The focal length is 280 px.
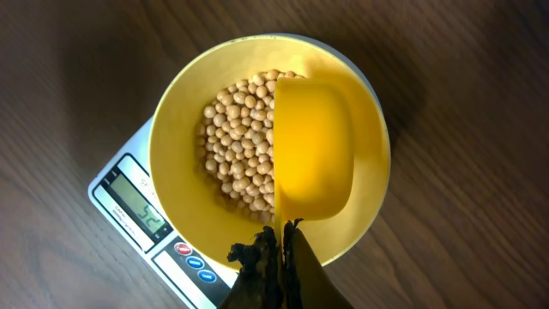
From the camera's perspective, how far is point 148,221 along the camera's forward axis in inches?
8.64

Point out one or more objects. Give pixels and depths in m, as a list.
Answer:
- beans (236,149): 0.166 m

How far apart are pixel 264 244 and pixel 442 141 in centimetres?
17.8

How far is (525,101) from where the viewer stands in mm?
196

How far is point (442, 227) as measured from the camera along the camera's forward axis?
21.4 centimetres

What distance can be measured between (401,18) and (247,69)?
12.3cm

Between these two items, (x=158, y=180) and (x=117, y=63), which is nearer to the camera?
(x=158, y=180)

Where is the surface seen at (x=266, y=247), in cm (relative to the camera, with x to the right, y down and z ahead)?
(-0.2, 2.9, 8.4)

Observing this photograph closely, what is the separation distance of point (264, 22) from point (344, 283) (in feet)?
0.709

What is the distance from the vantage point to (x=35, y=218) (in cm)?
25.0

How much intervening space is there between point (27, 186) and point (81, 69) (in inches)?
4.64

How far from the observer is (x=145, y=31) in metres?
0.215

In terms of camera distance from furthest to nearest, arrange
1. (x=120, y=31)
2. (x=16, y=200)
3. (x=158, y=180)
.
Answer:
(x=16, y=200) → (x=120, y=31) → (x=158, y=180)

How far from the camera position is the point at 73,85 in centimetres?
22.8

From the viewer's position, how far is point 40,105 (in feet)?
0.765

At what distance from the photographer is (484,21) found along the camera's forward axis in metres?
0.191

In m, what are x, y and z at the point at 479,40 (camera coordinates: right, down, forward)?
(0.145, -0.078, 0.193)

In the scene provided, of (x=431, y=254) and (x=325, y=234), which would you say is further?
(x=431, y=254)
